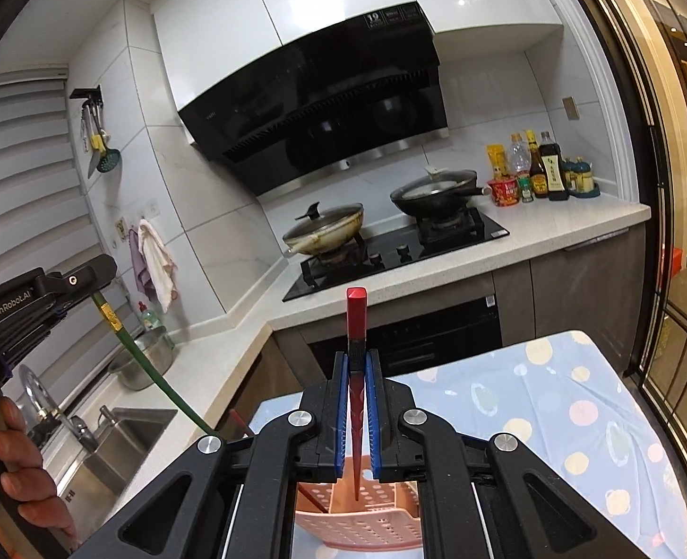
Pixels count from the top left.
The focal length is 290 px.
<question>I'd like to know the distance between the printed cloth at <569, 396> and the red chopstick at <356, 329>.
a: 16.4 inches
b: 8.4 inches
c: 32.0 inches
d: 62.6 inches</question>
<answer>a</answer>
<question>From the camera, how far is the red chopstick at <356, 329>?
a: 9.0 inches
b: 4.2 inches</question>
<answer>b</answer>
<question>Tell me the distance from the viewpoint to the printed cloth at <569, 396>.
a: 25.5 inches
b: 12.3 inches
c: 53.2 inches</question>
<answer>b</answer>
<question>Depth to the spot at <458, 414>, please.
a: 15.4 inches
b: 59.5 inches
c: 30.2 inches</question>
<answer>a</answer>
